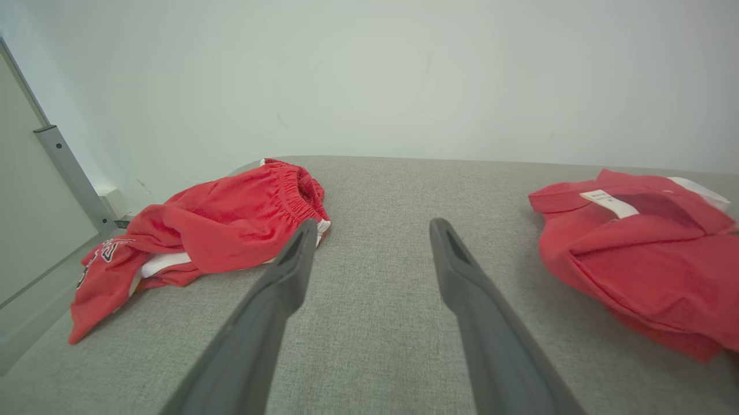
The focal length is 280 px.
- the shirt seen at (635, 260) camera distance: 16.6 centimeters
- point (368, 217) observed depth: 31.2 centimeters
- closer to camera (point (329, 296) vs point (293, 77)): point (329, 296)
